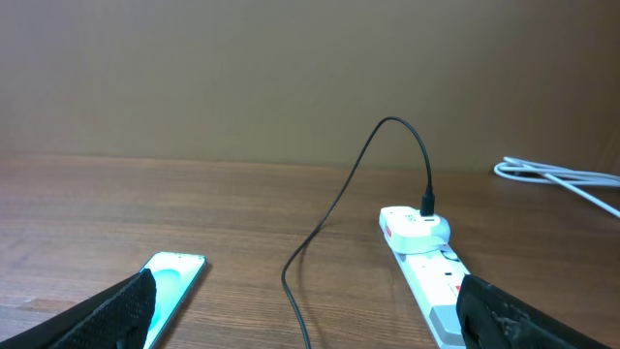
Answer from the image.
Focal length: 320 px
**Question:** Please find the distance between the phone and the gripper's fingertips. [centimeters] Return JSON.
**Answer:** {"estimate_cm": 30.9}

